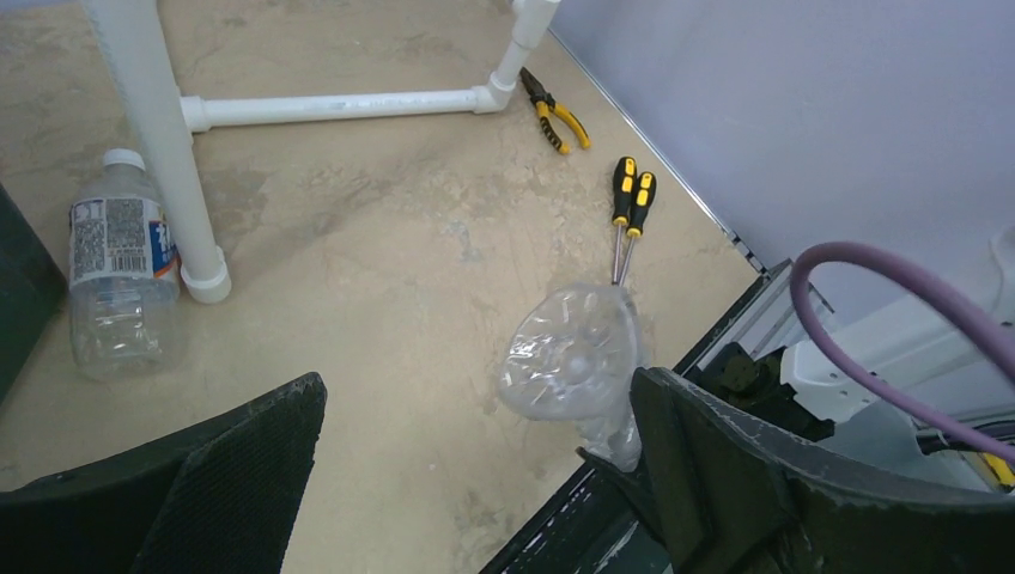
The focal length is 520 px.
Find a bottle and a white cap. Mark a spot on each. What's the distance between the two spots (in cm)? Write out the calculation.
Bottle: pixel (125, 262), depth: about 38.7 cm
White cap: pixel (117, 156), depth: about 43.5 cm
Offset across the image: about 10.3 cm
Depth offset = 43.5 - 38.7 = 4.8 cm
Distance = sqrt(offset across the image^2 + depth offset^2) = sqrt(10.3^2 + 4.8^2) = 11.4 cm
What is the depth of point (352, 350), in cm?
48.7
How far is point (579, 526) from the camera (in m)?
0.490
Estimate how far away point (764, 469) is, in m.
0.078
